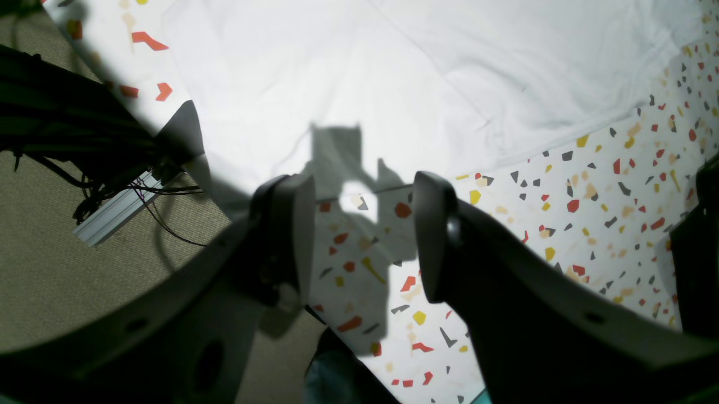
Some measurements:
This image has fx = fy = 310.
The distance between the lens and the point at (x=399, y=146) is 24.5 centimeters.
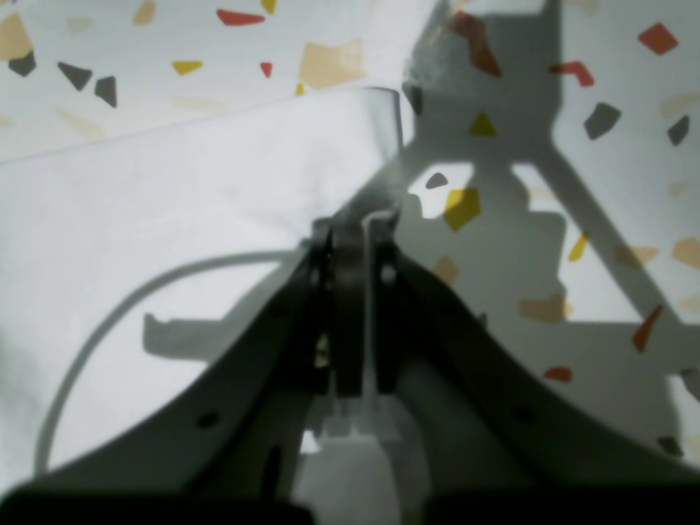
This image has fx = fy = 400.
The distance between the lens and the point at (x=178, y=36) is 12.9 centimeters.
